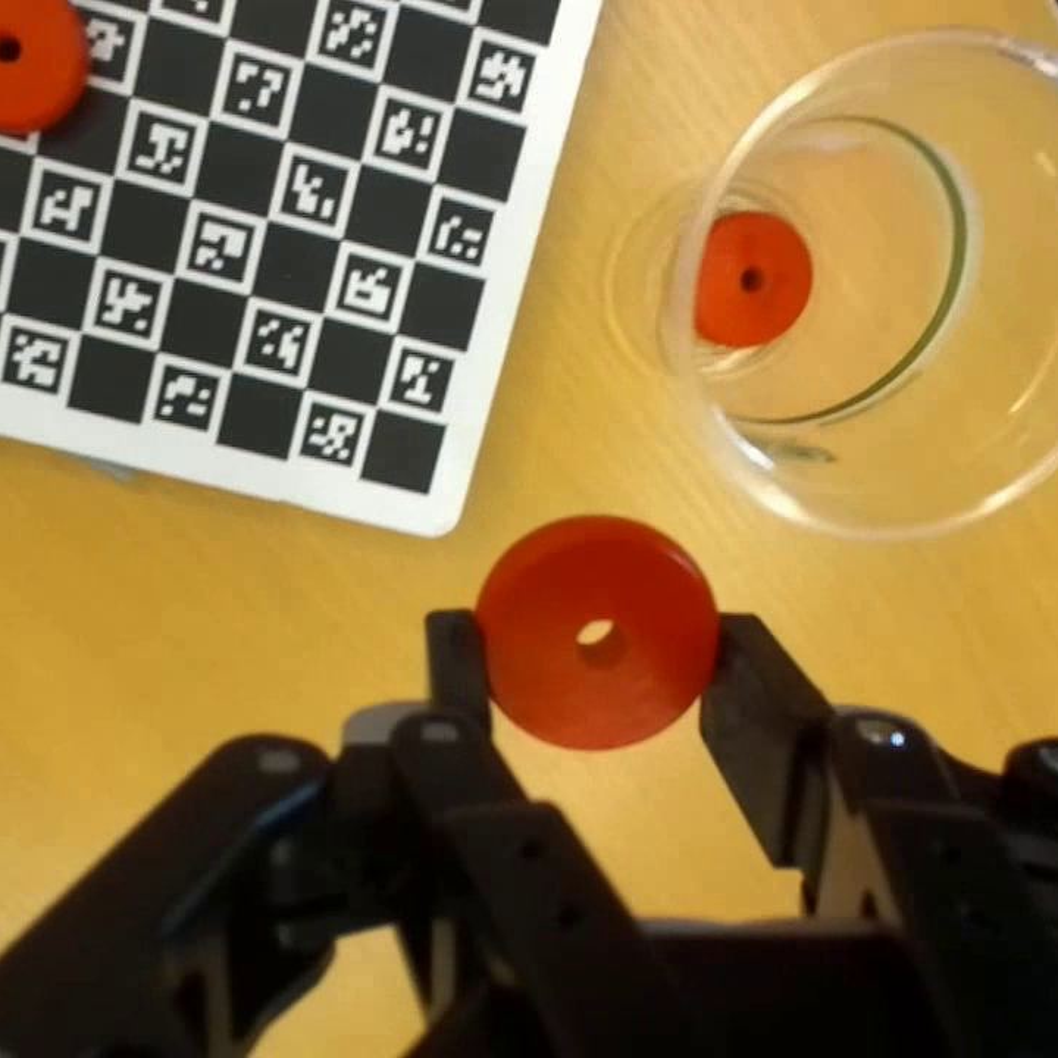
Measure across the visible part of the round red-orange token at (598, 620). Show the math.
Actual size ≈ 3.5 cm
Opposite edges: (579, 519), (622, 745)
Size in pixels = √((622 − 579)² + (745 − 519)²) = 230 px
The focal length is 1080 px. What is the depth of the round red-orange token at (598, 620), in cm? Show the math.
Distance from the camera = focal length × actual size ÷ size in pixels = 1080 × 3.5 ÷ 230 = 16.4 cm
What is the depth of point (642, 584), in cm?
16.2
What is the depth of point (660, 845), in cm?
35.8
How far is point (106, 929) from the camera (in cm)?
9.3
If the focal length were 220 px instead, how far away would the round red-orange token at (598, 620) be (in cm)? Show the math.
Distance from the camera = focal length × actual size ÷ size in pixels = 220 × 3.5 ÷ 230 = 3.3 cm
